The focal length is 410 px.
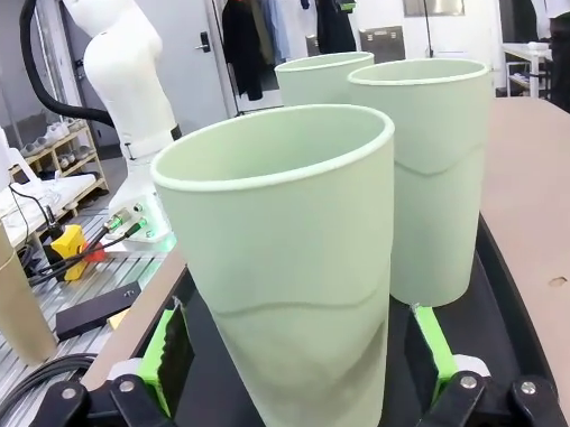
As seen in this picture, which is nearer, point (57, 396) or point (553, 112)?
point (57, 396)

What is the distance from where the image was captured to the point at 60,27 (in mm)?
3948

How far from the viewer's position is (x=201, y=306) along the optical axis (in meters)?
0.320

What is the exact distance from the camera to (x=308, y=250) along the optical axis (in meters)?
0.116

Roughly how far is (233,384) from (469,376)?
0.183 m

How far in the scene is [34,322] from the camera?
0.476 m

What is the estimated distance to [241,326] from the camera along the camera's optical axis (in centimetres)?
13.9

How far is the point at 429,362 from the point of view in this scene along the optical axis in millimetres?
105

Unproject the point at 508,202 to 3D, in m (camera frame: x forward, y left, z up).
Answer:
(0.376, -0.230, 0.011)

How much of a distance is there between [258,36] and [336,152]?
3.771m

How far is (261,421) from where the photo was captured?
21.2cm

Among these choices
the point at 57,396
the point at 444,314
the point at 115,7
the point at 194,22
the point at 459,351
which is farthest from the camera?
the point at 194,22

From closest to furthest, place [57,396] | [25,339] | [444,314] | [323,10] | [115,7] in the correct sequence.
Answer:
1. [57,396]
2. [444,314]
3. [25,339]
4. [115,7]
5. [323,10]

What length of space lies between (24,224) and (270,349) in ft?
2.917

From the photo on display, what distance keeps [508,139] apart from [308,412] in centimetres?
52.1

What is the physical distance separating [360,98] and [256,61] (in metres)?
3.764

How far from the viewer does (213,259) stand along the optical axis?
0.124 metres

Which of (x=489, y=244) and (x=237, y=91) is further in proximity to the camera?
(x=237, y=91)

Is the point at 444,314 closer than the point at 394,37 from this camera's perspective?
Yes

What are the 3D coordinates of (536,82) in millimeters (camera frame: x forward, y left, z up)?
(2309, -1718, 890)

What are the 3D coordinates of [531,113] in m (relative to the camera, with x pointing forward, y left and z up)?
(0.625, -0.443, 0.178)

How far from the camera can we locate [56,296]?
25.07 inches
